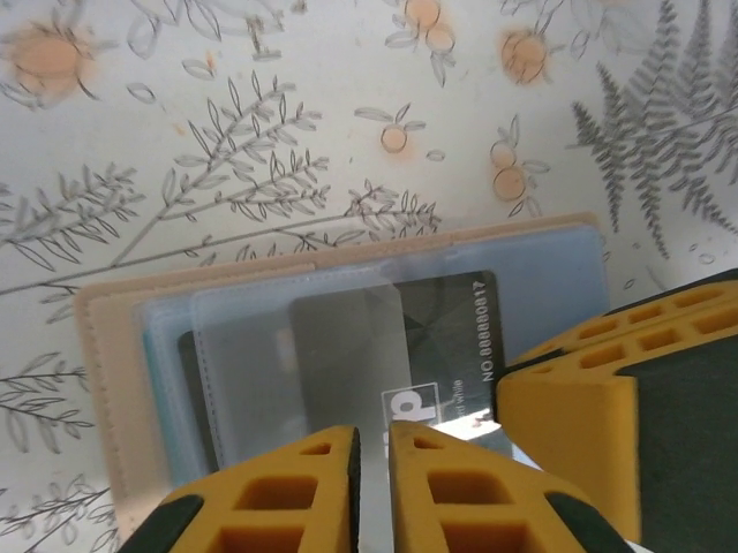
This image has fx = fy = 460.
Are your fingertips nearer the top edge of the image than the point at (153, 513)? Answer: yes
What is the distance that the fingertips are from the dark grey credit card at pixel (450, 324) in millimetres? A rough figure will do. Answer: 40
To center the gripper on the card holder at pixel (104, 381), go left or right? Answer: left
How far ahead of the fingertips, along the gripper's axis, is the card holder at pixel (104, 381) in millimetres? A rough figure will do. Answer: 20
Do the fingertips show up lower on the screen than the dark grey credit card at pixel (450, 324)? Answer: yes
